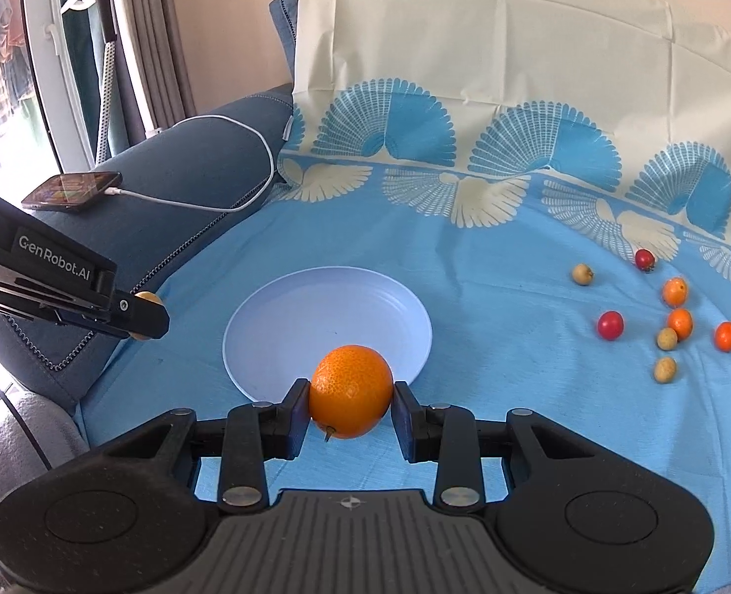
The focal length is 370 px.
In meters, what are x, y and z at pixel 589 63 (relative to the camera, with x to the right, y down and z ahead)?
(0.368, -0.380, 0.432)

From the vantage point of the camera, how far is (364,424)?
0.400 ft

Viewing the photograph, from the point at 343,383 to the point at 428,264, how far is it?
0.327m

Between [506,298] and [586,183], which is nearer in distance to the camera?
[506,298]

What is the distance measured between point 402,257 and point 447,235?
0.256ft

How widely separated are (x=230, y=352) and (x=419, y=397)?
0.173 metres

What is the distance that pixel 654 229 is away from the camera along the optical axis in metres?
0.463

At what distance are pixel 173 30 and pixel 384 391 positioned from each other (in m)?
1.131

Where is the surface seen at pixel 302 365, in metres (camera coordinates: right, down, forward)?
(-0.056, 0.061, 0.327)

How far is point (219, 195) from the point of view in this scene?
0.490 metres

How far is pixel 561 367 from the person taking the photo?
30.7 centimetres

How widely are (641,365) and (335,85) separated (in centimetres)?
62.4

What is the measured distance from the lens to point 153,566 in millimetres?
35

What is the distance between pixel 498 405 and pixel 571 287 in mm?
195

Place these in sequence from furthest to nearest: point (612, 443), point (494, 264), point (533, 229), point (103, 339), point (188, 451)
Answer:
1. point (533, 229)
2. point (494, 264)
3. point (103, 339)
4. point (612, 443)
5. point (188, 451)

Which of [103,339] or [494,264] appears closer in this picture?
[103,339]

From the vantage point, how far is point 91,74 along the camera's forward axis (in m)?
0.622

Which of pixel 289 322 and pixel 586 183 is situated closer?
pixel 289 322

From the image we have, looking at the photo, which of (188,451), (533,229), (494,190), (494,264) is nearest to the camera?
(188,451)

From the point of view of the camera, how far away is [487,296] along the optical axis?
0.389 metres

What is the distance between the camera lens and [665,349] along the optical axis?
30.3 centimetres

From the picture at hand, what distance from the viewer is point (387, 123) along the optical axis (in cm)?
59.8

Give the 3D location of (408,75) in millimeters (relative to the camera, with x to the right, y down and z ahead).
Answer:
(75, -376, 549)
